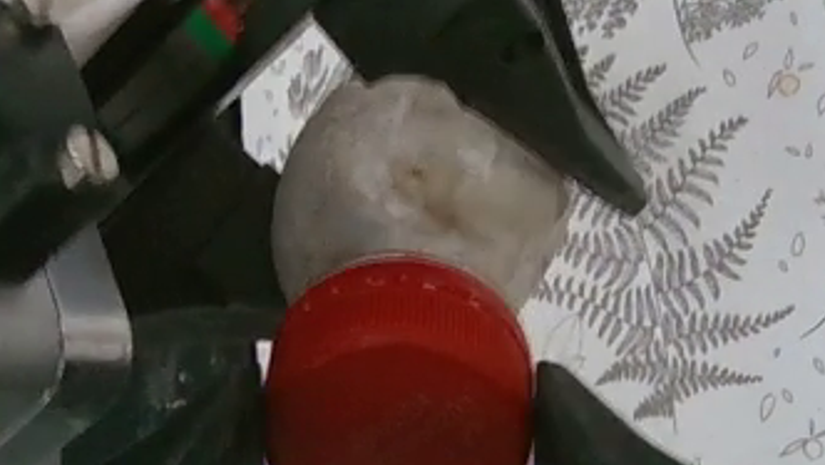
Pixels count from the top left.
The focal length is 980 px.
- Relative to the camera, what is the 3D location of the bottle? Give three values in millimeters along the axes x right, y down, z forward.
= (2, -6, 176)
